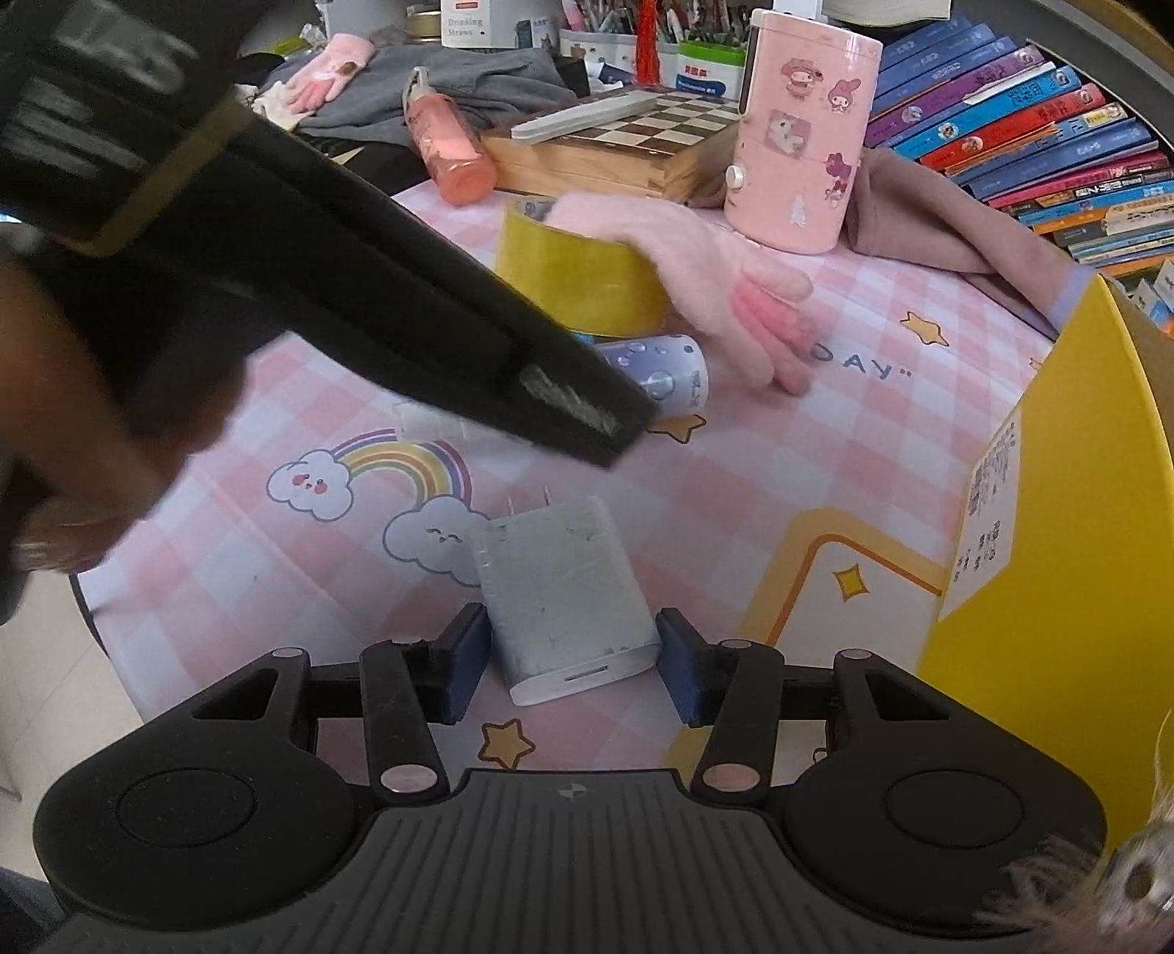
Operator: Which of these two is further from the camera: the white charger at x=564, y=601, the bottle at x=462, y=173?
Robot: the bottle
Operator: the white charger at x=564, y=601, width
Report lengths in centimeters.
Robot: 3.7 cm
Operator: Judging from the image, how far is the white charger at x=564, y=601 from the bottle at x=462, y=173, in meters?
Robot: 0.316 m
